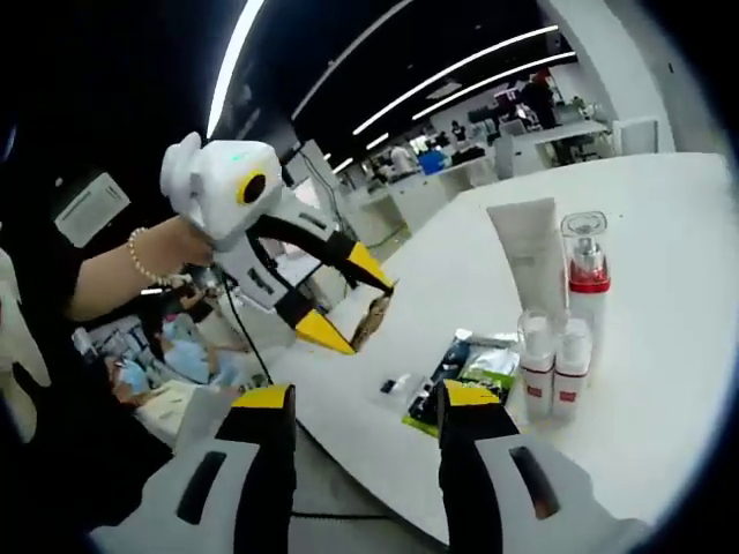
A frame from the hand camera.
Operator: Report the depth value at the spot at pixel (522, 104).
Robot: ~2.988 m
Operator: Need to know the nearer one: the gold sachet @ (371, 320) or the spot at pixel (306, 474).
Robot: The gold sachet @ (371, 320)
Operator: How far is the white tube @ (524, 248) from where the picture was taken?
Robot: ~0.162 m
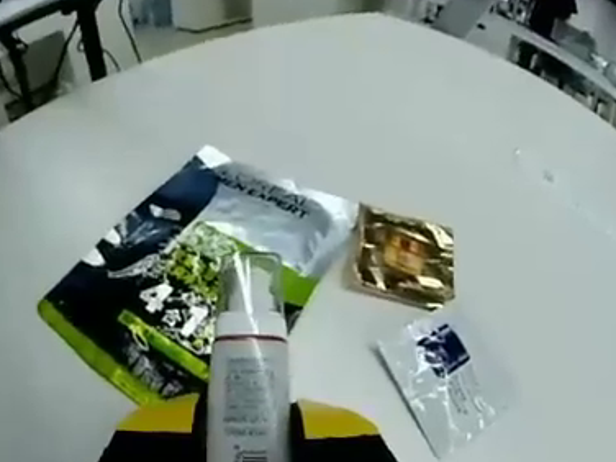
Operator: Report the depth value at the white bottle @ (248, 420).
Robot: ~0.094 m
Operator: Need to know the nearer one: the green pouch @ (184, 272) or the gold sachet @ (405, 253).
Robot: The green pouch
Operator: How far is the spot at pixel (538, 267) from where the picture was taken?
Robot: ~0.204 m
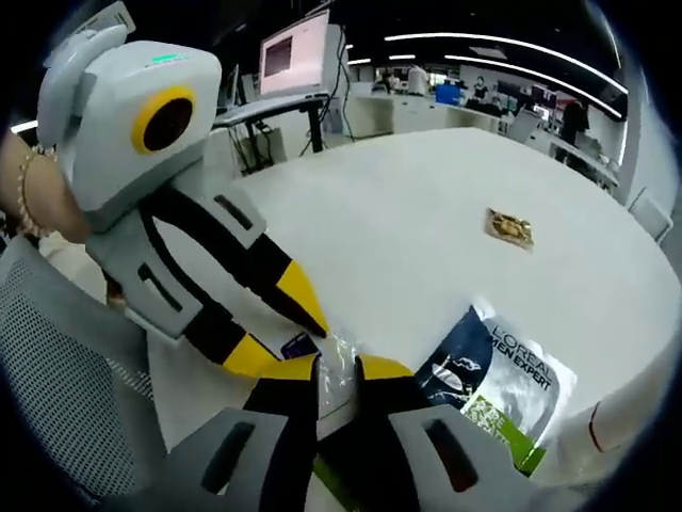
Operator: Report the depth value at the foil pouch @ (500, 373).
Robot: ~0.100 m
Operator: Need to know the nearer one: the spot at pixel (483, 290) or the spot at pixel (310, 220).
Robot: The spot at pixel (483, 290)
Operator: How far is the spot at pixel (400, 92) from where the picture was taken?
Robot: ~3.362 m
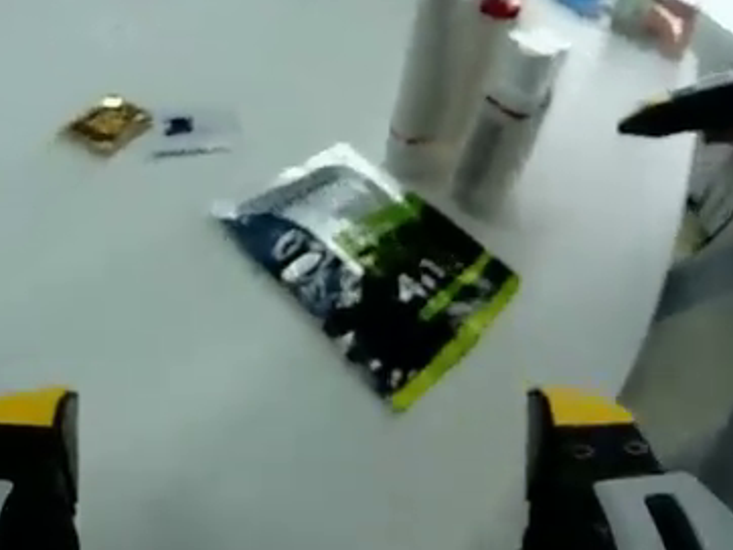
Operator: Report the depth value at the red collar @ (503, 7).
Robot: ~0.229 m
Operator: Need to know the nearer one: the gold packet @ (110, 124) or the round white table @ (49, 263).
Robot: The round white table
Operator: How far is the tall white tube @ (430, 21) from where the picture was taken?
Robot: ~0.211 m
